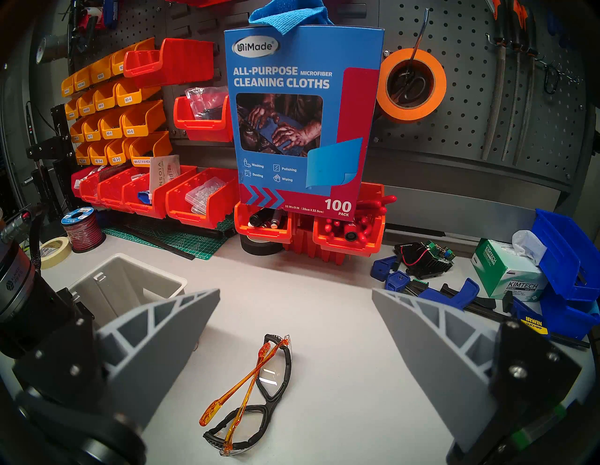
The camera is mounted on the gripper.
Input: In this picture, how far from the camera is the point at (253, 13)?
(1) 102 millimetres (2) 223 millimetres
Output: (2)
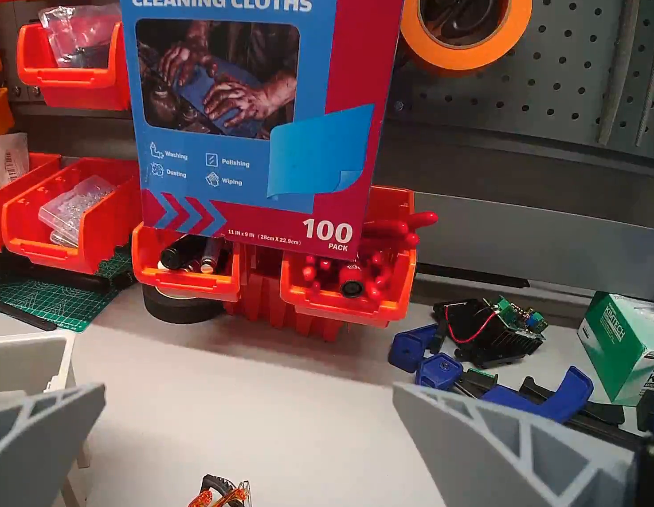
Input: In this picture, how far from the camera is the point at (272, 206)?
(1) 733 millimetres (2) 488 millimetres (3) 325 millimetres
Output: (3)
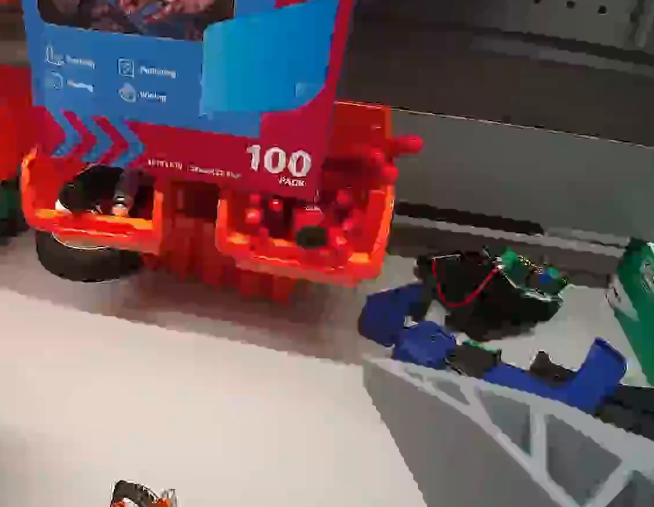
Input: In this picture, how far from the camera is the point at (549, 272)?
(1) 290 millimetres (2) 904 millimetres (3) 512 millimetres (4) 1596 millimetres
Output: (3)
